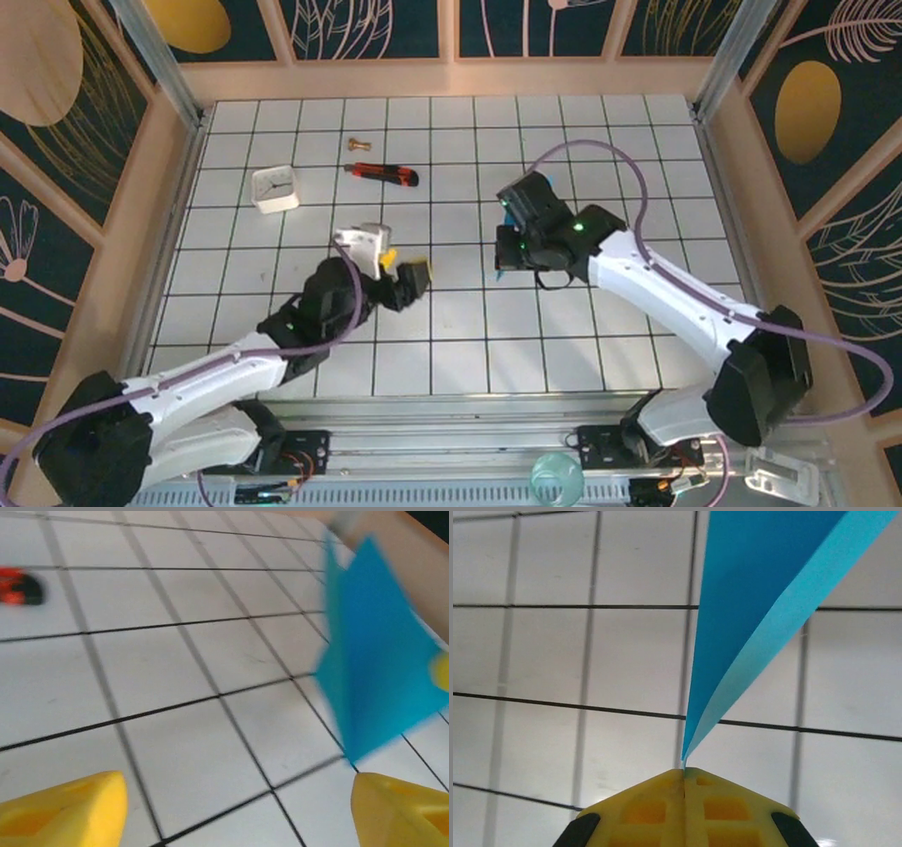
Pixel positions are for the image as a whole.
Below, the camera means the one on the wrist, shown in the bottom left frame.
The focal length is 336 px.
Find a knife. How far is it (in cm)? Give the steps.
Position in the image: (3, 585)
Endpoints: (3, 603), (6, 567)
Apparent span = √((6 − 3)² + (603 − 567)²) = 36 px
True span ≈ 3.4 cm
Depth = focal length × true span ÷ apparent span = 336 × 3.4 ÷ 36 = 31.7 cm
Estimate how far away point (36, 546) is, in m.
0.370
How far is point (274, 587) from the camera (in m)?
0.505
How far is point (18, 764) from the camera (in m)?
0.224
